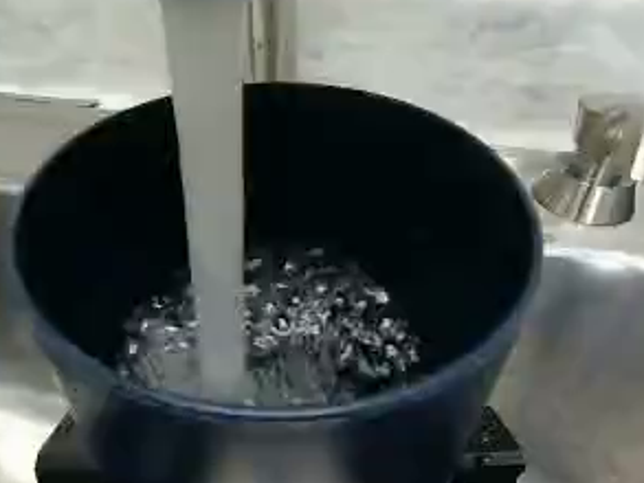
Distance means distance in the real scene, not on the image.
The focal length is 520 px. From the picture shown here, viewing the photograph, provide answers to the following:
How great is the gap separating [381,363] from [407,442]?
59mm

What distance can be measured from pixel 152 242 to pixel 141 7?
0.30 m

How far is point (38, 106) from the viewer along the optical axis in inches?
15.05

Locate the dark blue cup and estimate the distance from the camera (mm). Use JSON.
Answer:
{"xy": [278, 481], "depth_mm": 68}

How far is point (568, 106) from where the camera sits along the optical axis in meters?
0.37

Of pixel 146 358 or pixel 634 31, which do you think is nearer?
pixel 146 358

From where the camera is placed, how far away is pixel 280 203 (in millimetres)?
136

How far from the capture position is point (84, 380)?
6.6 cm

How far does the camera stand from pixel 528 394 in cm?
33.6

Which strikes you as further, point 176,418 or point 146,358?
point 146,358

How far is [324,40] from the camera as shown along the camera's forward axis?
362mm

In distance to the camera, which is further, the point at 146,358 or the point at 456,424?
the point at 146,358

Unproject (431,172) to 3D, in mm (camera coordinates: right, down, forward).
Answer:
(23, -14, 117)

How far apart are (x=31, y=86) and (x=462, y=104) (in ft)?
1.07

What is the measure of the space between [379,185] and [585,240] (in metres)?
0.21

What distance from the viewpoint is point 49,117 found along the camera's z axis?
370mm

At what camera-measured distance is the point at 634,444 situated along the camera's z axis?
12.37 inches

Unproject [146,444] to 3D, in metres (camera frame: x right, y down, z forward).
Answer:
(-0.024, 0.028, 0.069)
